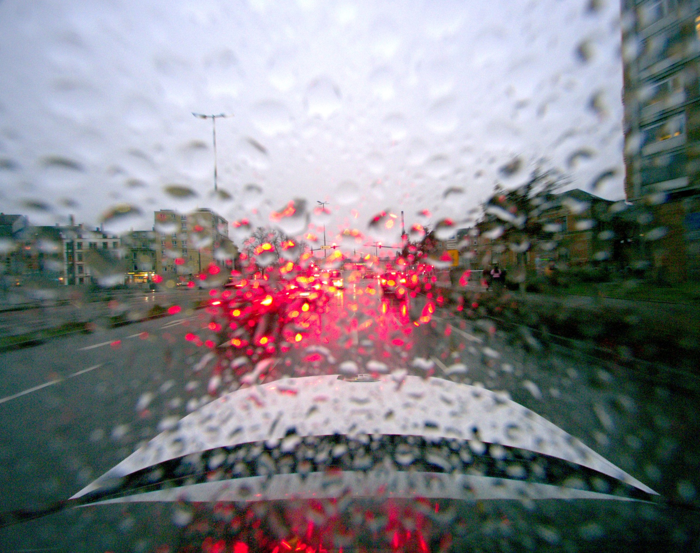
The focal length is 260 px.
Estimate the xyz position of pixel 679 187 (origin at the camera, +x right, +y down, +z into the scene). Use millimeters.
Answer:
(28221, -7478, 22753)

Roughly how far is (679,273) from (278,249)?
38.0 meters

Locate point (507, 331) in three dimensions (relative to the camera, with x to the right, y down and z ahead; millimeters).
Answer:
(5213, 1892, 8927)

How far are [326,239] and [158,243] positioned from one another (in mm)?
69252

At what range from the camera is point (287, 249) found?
3847cm

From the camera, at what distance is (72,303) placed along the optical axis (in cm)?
1899

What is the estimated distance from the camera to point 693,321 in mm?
4100

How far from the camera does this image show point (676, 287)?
1180cm

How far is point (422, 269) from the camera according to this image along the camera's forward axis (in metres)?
14.8

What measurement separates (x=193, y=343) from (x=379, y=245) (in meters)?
34.2

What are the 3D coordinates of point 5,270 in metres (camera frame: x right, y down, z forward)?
(-33.18, -0.46, 24.90)

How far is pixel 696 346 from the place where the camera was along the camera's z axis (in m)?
3.69

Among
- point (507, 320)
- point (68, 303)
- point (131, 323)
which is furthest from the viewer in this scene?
point (68, 303)

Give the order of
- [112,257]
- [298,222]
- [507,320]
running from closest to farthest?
[507,320], [298,222], [112,257]

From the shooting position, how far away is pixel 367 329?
7303 millimetres

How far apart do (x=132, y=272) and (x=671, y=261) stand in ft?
348

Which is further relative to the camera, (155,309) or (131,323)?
(155,309)

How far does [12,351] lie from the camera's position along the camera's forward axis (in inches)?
222

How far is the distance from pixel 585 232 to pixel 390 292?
37.9 m

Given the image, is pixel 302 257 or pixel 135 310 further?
pixel 302 257

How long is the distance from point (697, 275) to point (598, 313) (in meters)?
16.1

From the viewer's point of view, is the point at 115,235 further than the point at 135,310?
Yes

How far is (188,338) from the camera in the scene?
6599 millimetres
